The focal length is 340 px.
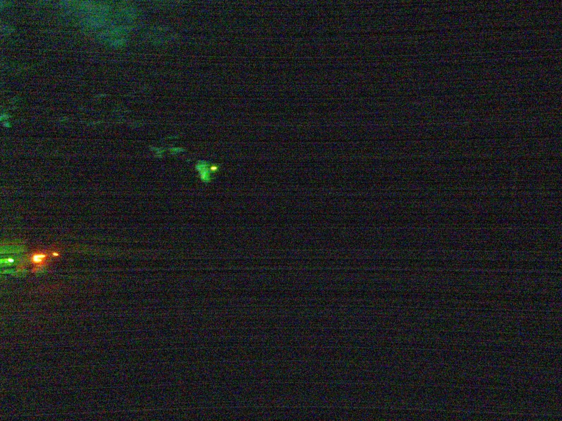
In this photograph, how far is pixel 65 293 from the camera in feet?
23.4

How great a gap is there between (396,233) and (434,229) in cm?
114

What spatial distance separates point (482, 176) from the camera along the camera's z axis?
7.83 meters

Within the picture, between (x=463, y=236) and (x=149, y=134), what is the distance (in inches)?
448

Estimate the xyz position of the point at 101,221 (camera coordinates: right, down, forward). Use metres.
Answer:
(-8.52, 0.49, 16.55)

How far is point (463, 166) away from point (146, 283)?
8.01 m

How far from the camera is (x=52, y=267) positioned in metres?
8.22

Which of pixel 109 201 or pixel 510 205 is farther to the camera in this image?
pixel 109 201

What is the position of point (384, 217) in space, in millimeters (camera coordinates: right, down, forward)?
(2999, 208, 9905)

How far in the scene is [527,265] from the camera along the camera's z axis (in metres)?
4.90

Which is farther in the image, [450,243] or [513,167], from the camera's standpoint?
[450,243]

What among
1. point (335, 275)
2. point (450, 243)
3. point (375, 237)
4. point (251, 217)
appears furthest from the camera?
point (251, 217)

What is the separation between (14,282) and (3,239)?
3.65ft

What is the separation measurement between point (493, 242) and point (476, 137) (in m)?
2.44

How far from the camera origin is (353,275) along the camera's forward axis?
19.8 feet

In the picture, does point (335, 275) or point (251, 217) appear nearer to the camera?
point (335, 275)

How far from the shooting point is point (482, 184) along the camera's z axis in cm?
781

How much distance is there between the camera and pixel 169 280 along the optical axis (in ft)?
27.2

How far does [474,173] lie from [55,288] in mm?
9715

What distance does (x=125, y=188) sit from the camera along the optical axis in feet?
57.2

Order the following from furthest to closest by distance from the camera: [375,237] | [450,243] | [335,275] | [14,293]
[375,237]
[450,243]
[14,293]
[335,275]

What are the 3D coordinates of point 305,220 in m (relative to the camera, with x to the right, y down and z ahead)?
(0.86, 0.34, 12.34)

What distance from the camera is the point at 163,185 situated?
26.3 metres
